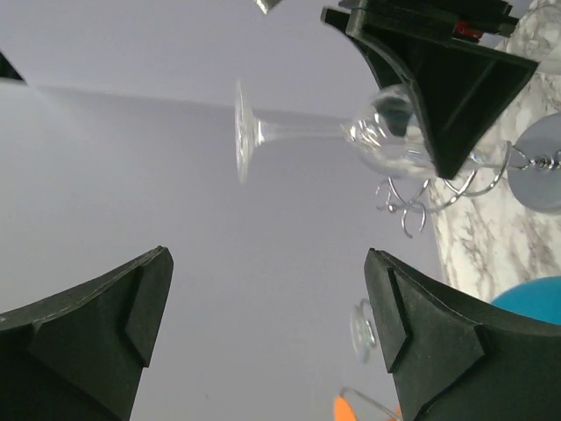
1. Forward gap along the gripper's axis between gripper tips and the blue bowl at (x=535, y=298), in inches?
1.2 in
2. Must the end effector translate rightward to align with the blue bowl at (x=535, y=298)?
yes
